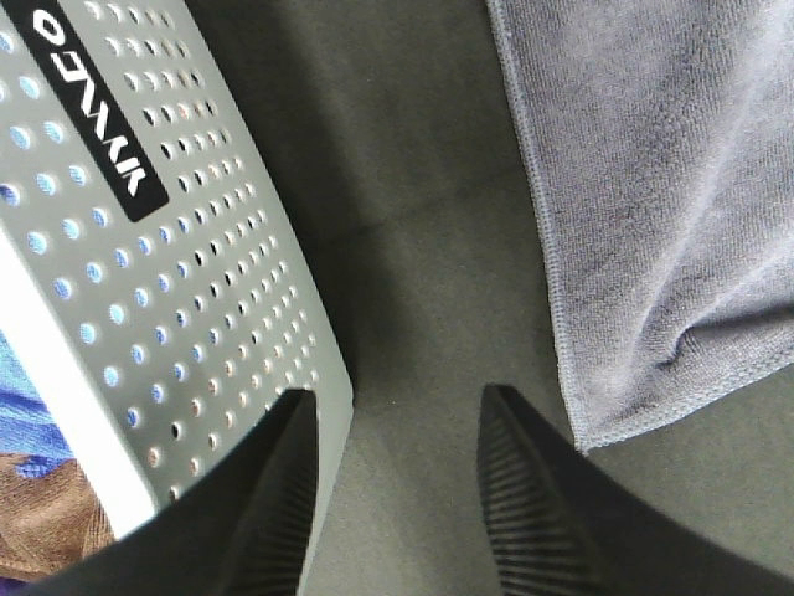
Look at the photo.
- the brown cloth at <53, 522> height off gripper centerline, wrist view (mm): down by 107
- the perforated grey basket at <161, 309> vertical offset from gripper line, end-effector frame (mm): up by 11
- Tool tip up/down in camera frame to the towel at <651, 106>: up
